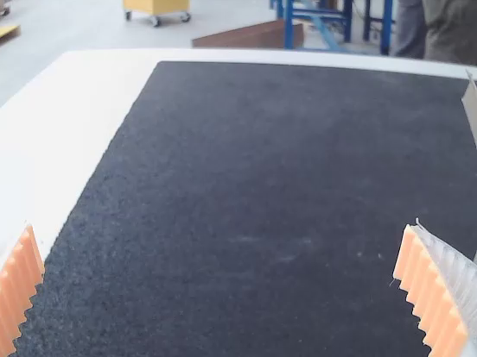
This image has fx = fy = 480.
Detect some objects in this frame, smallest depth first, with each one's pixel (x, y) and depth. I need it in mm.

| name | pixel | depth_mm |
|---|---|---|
| black mat | [235, 210] | 482 |
| cardboard box | [268, 35] | 3077 |

